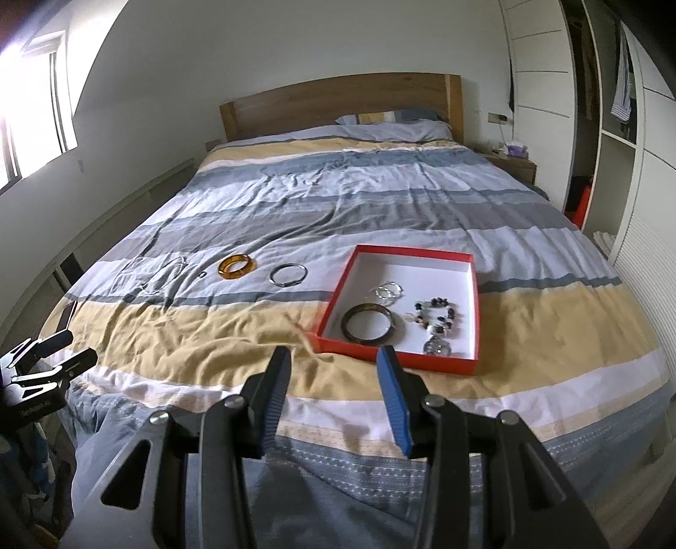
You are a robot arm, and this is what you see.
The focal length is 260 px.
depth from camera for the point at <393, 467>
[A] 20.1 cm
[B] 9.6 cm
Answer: A
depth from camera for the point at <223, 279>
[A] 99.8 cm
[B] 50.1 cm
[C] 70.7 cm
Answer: B
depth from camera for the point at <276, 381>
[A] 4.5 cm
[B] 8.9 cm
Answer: B
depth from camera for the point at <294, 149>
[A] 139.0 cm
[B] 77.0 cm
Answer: A
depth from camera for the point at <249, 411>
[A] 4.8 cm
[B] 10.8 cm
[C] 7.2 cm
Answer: C
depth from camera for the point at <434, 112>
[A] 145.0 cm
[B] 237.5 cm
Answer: A
